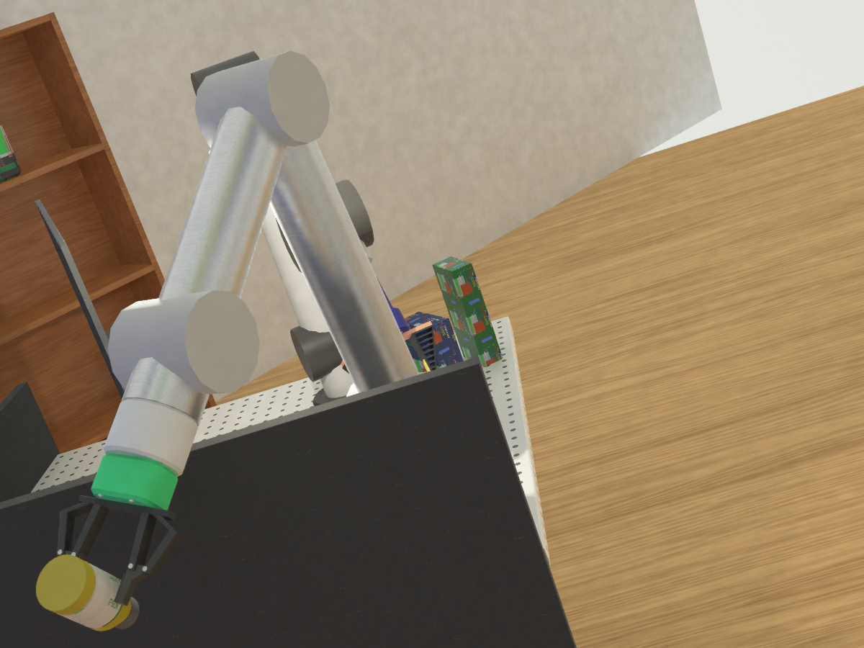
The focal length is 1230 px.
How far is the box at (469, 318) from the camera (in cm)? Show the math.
True span: about 18.9 cm
Endpoints: (449, 257), (486, 366)
Span in pixels = sqrt((486 - 449)^2 + (366 - 257)^2) = 115 px
Distance = focal length * true span / span in pixels = 1230 * 18.9 / 115 = 202.1 cm
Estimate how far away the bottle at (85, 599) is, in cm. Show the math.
True span: about 4.8 cm
Endpoints: (75, 621), (101, 569)
Span in pixels = sqrt((101 - 75)^2 + (621 - 569)^2) = 58 px
Distance = focal length * true span / span in pixels = 1230 * 4.8 / 58 = 101.8 cm
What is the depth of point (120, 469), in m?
1.103
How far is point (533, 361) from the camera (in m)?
4.030
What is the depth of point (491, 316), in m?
4.597
